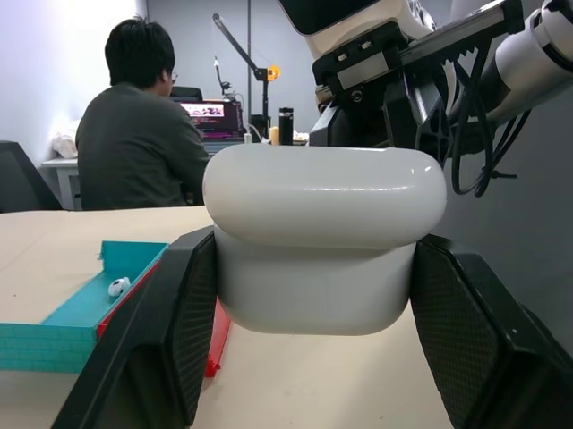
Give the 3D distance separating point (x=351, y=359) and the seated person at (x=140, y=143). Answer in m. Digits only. 0.801
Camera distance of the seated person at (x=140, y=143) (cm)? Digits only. 90.4
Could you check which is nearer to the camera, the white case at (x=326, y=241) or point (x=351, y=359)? white case at (x=326, y=241)
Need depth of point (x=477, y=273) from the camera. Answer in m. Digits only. 0.069
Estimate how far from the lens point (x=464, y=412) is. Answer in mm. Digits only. 67
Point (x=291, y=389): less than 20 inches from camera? Yep.
